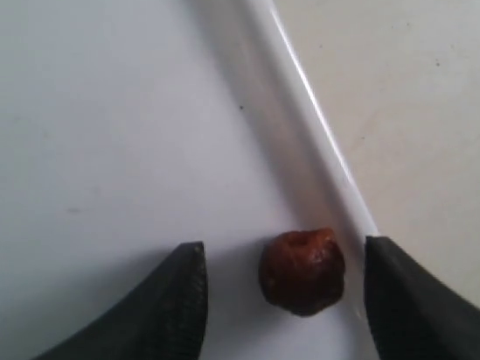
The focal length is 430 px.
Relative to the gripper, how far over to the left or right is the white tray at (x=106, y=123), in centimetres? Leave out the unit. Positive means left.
4.6
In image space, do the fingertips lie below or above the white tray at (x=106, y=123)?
below
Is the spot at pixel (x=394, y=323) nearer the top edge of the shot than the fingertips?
no
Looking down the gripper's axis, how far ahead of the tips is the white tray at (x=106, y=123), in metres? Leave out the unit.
0.007
